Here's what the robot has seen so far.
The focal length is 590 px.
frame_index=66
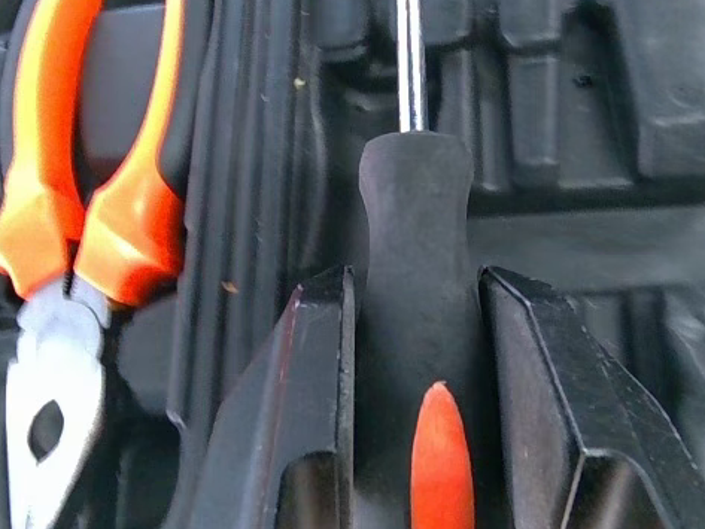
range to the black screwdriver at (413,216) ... 0.091 meters
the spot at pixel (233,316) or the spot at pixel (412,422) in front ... the spot at pixel (412,422)
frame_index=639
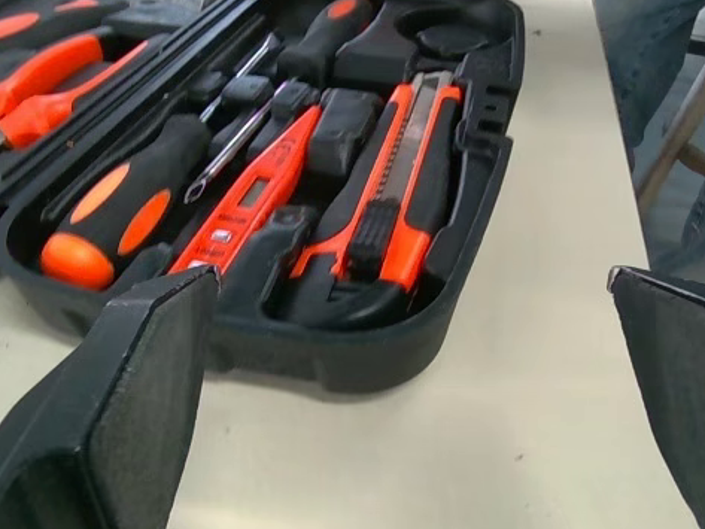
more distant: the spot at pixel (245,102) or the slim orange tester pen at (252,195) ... the spot at pixel (245,102)
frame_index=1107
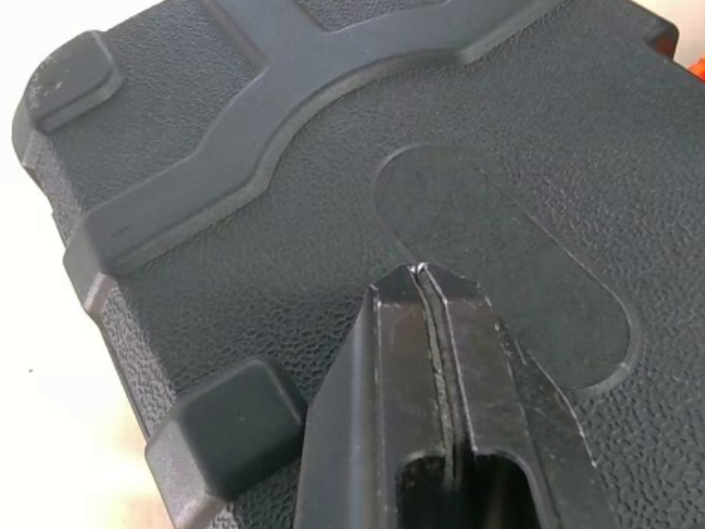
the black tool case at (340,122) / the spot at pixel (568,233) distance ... 0.053 meters
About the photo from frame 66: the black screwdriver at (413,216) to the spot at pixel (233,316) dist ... 0.042 meters
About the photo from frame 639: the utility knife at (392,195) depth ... 0.195 meters
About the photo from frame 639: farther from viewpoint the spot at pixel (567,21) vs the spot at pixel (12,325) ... the spot at pixel (567,21)
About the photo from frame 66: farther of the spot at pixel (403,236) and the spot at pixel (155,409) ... the spot at pixel (155,409)
